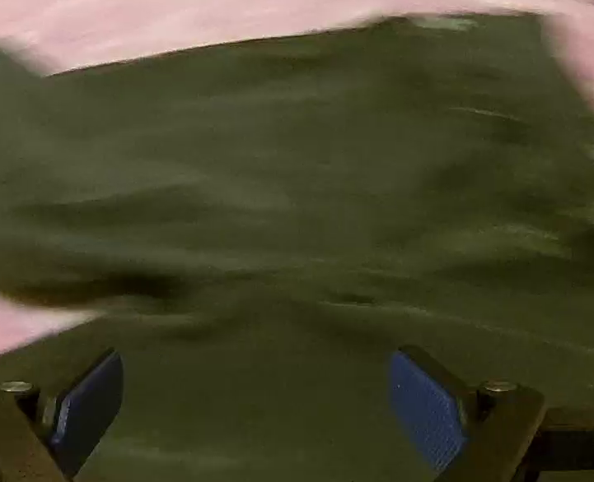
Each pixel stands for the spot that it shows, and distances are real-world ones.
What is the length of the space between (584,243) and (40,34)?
50.2cm

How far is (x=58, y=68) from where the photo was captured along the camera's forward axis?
0.49 meters

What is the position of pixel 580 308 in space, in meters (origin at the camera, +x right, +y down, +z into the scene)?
(0.133, 0.033, 0.267)

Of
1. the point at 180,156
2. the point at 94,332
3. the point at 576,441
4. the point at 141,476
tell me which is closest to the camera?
the point at 576,441

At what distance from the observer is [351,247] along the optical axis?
31.9 centimetres

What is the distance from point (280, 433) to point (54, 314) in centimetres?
16.3

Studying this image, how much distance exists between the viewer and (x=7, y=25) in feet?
1.81

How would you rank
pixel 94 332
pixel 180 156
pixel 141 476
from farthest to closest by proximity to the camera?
pixel 180 156 > pixel 94 332 > pixel 141 476

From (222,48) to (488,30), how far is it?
20.8 cm

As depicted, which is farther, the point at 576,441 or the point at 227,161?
the point at 227,161

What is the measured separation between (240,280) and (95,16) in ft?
1.19

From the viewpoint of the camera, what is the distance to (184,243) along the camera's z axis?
0.34m

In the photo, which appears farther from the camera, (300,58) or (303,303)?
(300,58)

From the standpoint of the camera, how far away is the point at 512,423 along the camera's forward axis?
8.4 cm

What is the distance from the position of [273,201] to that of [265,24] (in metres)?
0.21

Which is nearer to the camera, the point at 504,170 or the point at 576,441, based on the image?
the point at 576,441

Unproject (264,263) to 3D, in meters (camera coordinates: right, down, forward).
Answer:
(-0.017, 0.012, 0.322)

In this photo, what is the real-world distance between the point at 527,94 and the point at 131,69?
302 mm

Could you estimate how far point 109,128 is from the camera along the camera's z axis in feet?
1.41

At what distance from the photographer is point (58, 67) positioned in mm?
493

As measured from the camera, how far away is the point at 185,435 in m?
0.26

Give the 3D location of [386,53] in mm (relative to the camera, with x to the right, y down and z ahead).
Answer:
(66, -136, 430)

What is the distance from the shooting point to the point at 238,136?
400 mm
